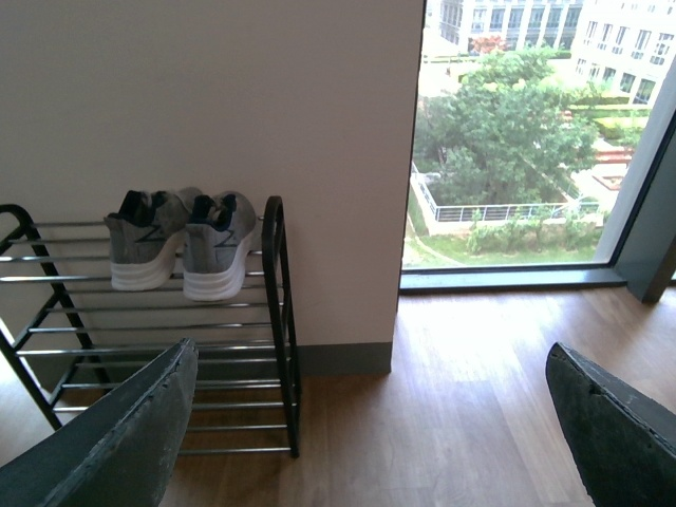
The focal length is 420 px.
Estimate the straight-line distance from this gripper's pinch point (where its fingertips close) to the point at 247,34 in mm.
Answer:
552

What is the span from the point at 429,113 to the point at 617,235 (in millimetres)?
764

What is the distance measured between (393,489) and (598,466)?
0.858 m

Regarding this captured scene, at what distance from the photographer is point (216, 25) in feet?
1.740

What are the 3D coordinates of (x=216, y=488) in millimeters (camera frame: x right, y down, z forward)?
(-242, 454, 824)

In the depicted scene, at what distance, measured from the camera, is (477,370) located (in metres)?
1.091

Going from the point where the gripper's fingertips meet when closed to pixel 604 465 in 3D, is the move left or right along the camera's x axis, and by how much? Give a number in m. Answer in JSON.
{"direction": "right", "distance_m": 0.044}

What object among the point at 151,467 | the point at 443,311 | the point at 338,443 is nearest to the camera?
the point at 151,467

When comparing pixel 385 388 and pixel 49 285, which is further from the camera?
pixel 385 388

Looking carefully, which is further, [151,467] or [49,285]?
[49,285]

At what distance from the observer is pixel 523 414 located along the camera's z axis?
98.1 cm

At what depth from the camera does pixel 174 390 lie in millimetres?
86

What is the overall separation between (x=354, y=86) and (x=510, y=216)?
795 millimetres

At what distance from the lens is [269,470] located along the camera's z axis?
85.6cm

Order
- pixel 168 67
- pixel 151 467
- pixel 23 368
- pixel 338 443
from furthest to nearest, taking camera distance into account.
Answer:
pixel 338 443, pixel 23 368, pixel 168 67, pixel 151 467

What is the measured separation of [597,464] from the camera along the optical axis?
0.083 metres

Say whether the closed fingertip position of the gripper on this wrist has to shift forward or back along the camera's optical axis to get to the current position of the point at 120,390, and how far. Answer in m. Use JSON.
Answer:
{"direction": "back", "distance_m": 0.022}

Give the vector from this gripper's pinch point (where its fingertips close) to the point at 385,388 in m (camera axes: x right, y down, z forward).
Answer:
(0.107, 0.296, 0.934)

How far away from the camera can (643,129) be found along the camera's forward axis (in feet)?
3.573

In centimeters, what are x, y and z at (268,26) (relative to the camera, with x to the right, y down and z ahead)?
(-8.9, -29.7, 53.6)

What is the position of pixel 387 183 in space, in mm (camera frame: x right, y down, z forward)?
(78, -121, 674)

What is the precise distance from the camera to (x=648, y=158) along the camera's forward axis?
1142mm

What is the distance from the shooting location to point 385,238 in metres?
0.729

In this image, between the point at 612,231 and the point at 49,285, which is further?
the point at 612,231

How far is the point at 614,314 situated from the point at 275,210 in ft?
3.924

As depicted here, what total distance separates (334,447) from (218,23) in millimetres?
807
